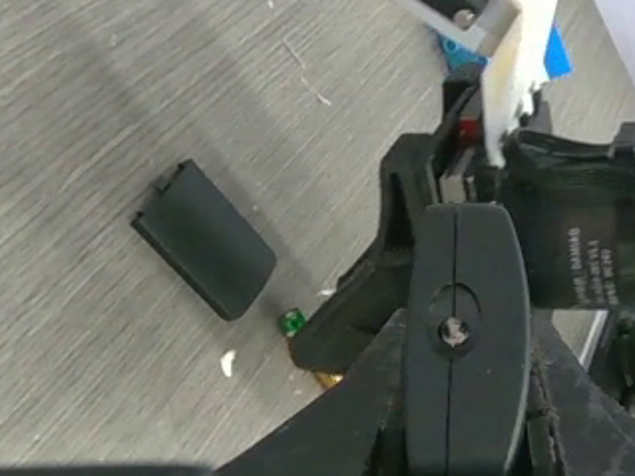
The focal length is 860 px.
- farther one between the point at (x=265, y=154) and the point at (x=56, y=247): the point at (x=265, y=154)
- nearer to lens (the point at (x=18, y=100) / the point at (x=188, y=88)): the point at (x=18, y=100)
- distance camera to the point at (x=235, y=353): 35.1cm
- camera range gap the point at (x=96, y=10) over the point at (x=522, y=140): 7.2cm
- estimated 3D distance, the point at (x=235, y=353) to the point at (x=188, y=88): 10.9cm
